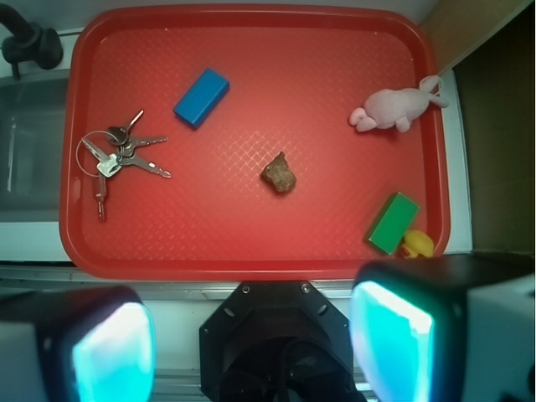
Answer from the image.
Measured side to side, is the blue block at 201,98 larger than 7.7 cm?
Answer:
No
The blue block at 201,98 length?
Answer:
Around 63 mm, longest side.
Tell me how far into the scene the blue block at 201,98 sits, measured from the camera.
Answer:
Depth: 293 mm.
